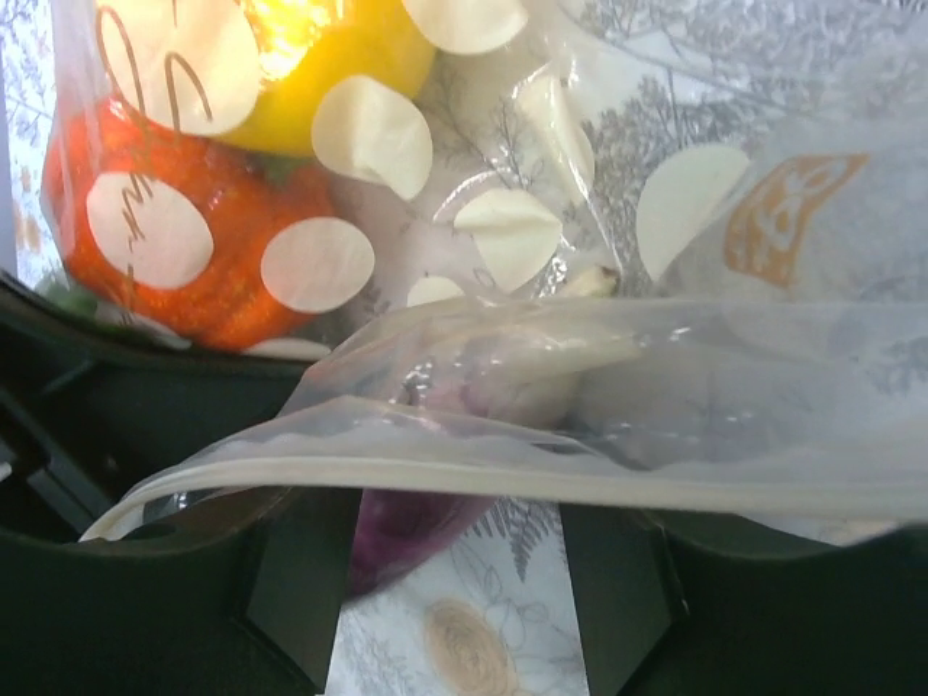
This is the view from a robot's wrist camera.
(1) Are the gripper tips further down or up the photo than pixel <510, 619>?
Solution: up
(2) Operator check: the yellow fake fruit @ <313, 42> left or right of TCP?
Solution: left
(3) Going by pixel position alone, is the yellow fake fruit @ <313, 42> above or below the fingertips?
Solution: above
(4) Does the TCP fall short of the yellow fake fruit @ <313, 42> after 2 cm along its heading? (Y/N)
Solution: Y
